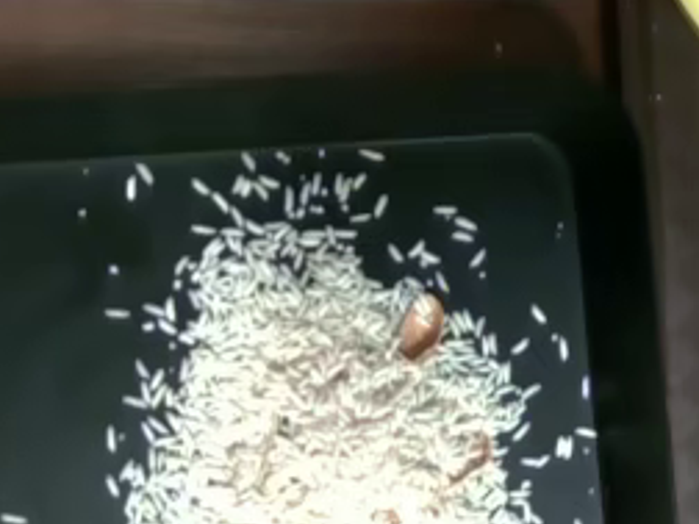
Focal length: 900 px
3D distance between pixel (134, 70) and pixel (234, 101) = 42 millimetres
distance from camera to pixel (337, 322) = 267 millimetres
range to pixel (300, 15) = 277 millimetres
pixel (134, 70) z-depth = 276 millimetres
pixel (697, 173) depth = 269 millimetres
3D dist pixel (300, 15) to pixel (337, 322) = 92 millimetres
